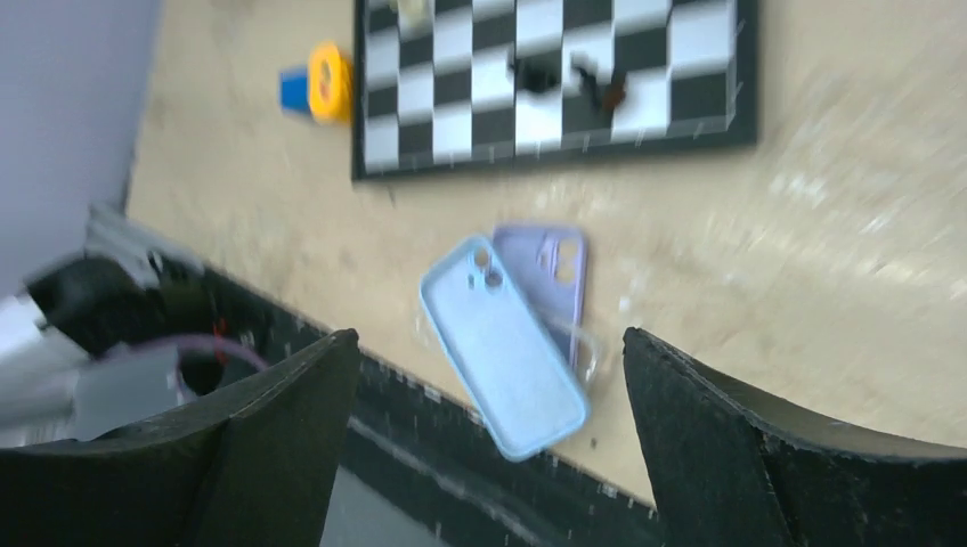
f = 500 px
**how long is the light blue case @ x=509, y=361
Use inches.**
~6.3 inches

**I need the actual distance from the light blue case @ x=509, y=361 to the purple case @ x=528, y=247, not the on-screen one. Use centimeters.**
~8.5 centimeters

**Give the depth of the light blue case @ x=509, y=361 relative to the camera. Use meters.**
~0.361 meters

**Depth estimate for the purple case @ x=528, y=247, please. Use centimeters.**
~37.1 centimeters

